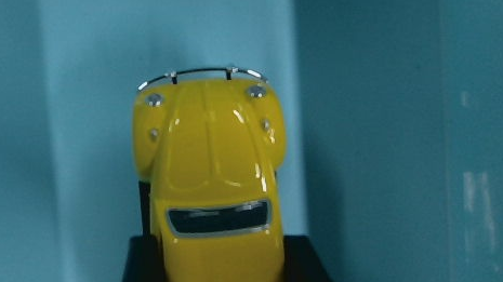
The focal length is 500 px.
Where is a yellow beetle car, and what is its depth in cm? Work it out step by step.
Location: (209, 132)
Endpoints: (148, 210), (279, 204)
Span in pixels = sqrt((279 - 148)^2 + (210 - 204)^2) = 131 px
Real span: about 3.8 cm
Depth = focal length * real span / span in pixels = 500 * 3.8 / 131 = 14.5 cm
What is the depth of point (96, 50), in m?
0.194
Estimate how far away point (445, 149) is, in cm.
20.3
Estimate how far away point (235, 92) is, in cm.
15.8
